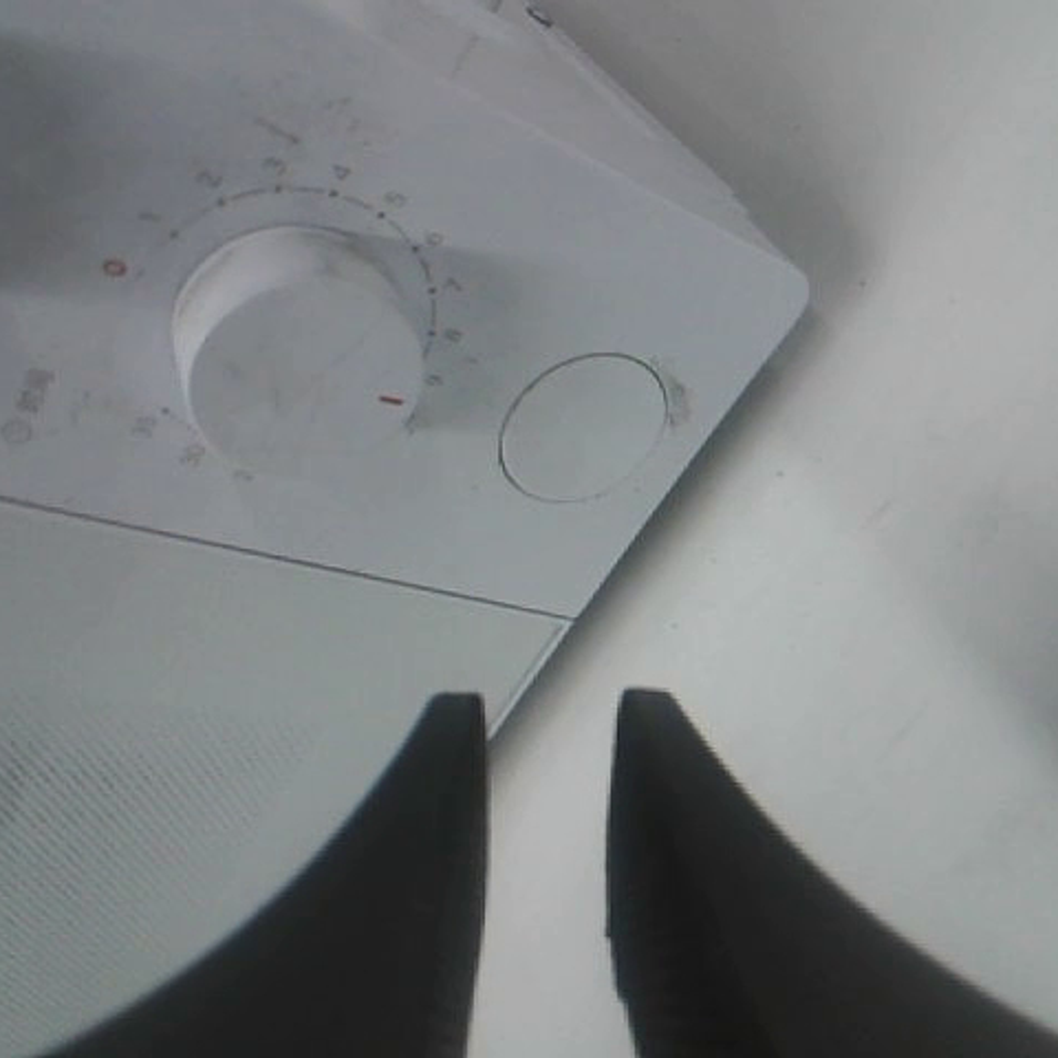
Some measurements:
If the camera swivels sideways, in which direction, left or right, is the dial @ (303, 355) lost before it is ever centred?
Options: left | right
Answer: right
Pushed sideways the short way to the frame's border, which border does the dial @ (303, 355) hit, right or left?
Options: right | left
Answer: left
